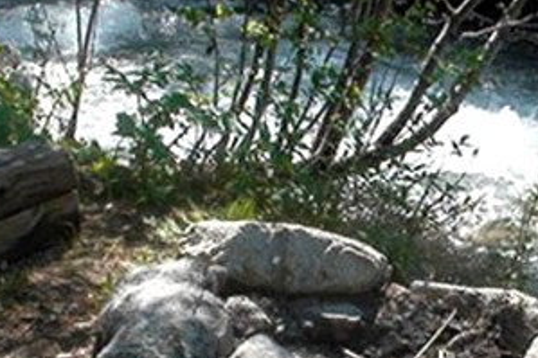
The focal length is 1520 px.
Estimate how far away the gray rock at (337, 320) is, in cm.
565.6
